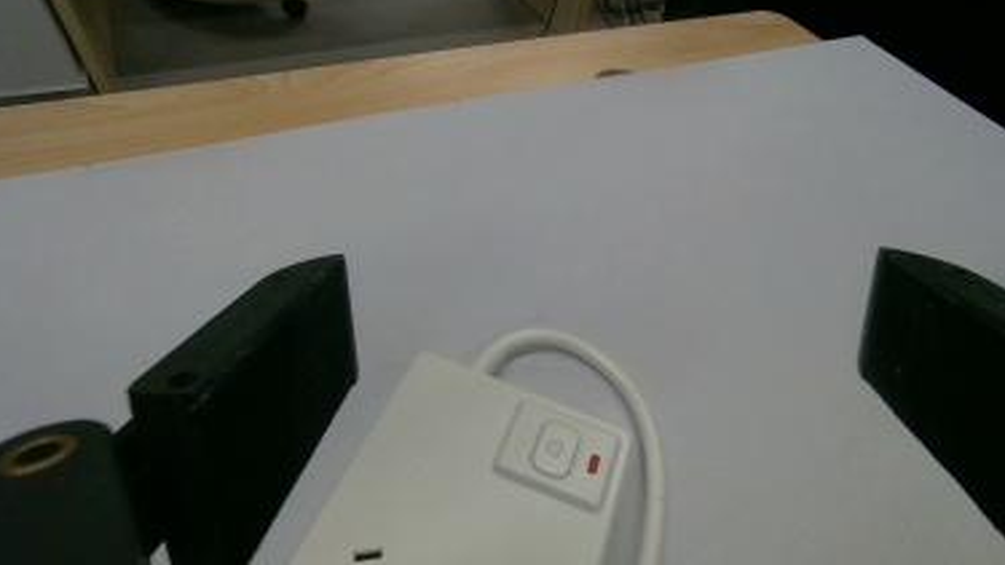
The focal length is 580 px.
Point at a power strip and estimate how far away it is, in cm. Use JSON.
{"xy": [481, 486], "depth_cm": 18.6}
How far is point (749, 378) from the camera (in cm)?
25.8
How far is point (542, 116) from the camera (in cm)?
37.5
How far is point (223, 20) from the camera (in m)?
1.578
